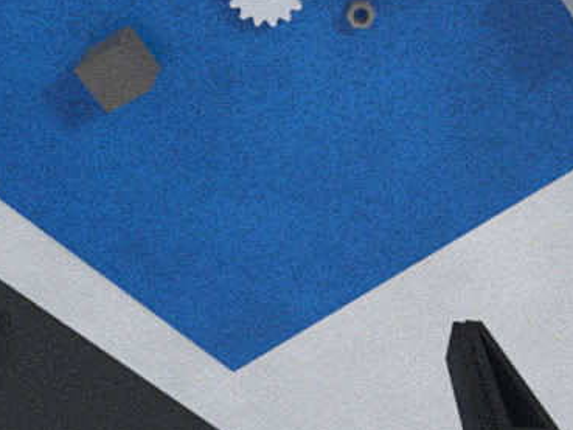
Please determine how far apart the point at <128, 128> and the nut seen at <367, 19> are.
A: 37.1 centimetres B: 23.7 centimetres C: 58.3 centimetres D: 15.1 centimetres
D
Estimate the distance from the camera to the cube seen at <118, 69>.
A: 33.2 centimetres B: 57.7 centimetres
A
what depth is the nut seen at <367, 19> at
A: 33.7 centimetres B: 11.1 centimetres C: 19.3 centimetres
A
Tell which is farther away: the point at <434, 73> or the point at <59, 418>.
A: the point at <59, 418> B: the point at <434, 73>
A
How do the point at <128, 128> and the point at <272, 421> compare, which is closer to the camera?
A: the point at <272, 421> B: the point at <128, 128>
B
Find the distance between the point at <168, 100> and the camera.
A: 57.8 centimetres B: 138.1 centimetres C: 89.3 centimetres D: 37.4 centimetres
D
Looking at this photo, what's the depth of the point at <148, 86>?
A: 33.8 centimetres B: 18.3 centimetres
A
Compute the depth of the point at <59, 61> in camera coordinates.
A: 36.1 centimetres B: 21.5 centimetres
A
